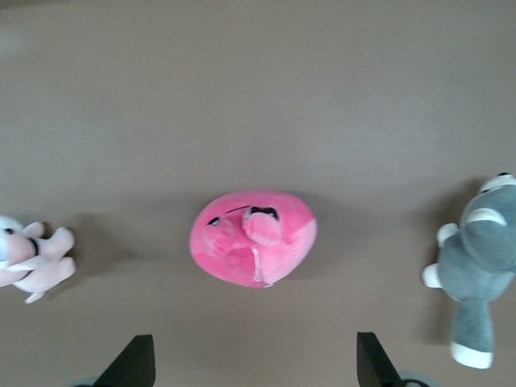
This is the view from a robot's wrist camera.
How far should you strafe to line up with the pink toy at (251, 237) (cm)?
left 2 cm
Find the distance between the pink toy at (251, 237) and the camera. (in cm)
43 cm
